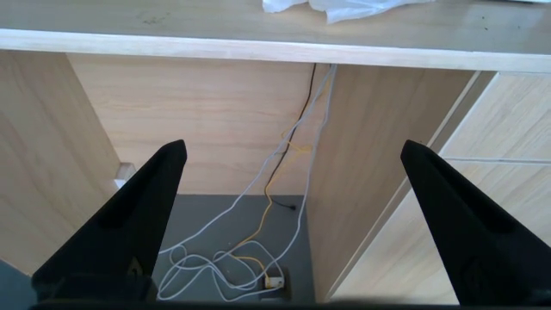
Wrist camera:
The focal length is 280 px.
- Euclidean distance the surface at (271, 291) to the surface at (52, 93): 910 mm.
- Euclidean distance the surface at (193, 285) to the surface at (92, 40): 1016 mm.
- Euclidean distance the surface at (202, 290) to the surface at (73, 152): 628 mm.
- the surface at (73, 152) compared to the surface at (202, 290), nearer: The surface at (73, 152).
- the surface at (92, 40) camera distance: 211 mm.
